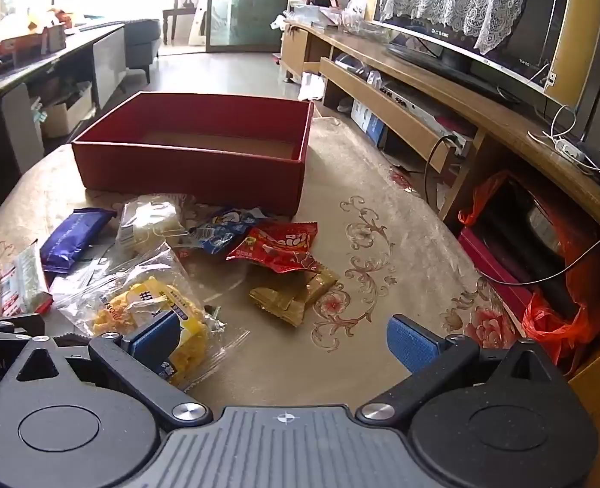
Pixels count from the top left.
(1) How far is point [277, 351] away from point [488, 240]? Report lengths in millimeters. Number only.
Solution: 479
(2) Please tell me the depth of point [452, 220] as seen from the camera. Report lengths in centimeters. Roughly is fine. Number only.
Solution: 59
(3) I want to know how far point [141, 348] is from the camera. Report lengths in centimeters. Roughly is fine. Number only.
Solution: 9
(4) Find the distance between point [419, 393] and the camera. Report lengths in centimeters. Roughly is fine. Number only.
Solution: 6
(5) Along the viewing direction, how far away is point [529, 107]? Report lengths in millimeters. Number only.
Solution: 648
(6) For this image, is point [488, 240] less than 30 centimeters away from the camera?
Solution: no
